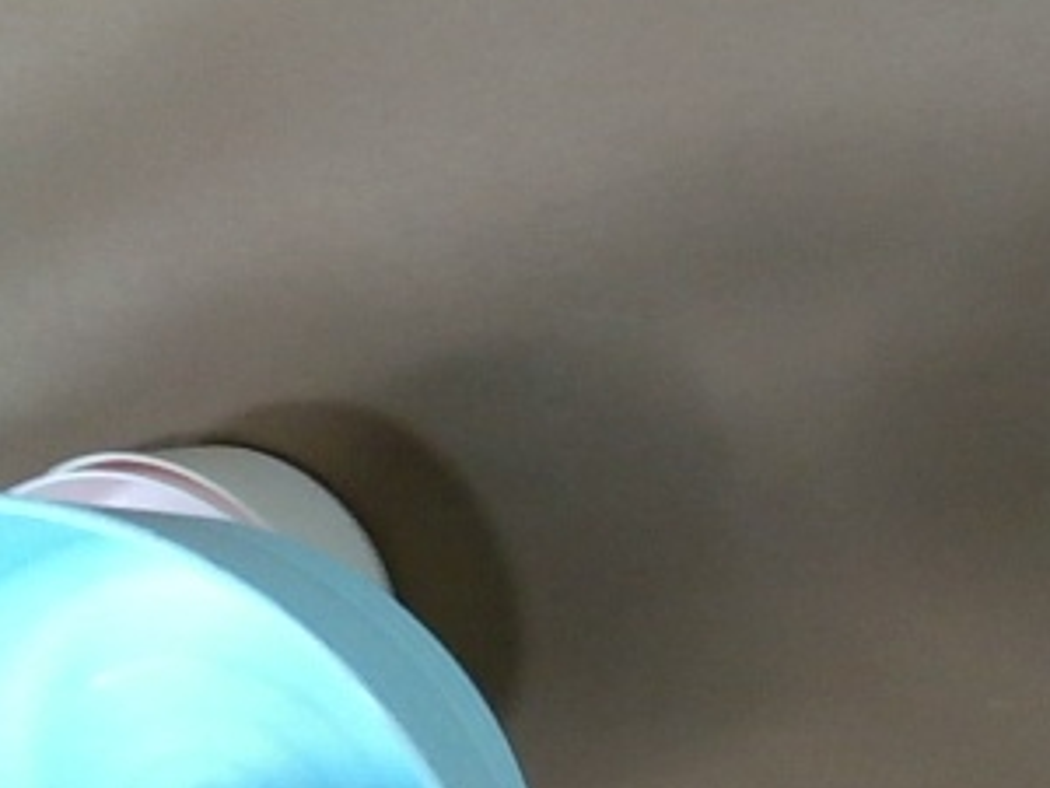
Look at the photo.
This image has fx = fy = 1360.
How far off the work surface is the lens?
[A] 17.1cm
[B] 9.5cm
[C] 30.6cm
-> C
